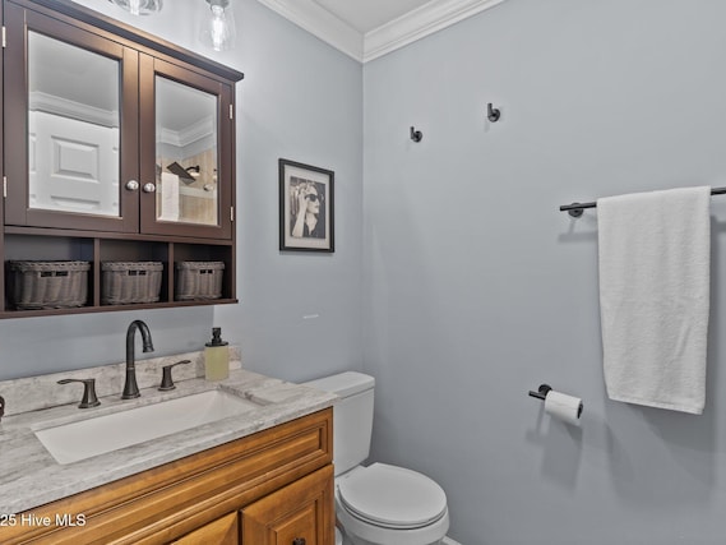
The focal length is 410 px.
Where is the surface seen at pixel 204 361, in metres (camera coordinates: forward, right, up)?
(1.53, -0.58, -0.33)

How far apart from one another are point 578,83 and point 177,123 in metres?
1.43

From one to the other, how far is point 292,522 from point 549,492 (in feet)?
3.38

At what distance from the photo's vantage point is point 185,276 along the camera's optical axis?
1375 mm

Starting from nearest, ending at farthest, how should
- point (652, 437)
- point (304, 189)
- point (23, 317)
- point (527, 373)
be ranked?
point (23, 317) → point (652, 437) → point (527, 373) → point (304, 189)

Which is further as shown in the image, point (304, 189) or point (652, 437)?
point (304, 189)

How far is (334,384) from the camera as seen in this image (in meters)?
1.87

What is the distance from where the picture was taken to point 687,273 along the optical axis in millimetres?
1219

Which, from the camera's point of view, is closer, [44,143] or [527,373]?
[44,143]

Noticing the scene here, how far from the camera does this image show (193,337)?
156cm

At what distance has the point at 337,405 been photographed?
1792 millimetres

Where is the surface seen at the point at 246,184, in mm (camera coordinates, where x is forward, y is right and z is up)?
(1718, -480, 366)

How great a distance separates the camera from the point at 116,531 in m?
0.84

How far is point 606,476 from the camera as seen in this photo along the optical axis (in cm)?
144

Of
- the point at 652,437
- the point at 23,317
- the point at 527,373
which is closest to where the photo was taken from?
the point at 23,317

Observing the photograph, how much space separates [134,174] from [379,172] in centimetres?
121

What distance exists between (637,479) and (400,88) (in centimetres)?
193

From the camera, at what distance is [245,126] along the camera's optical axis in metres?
1.71

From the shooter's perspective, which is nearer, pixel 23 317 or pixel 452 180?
pixel 23 317

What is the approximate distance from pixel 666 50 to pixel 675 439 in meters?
1.28

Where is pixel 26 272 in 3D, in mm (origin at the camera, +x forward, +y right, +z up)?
(1083, -864, 0)

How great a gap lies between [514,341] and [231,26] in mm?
1560

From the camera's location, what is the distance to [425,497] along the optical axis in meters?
1.56
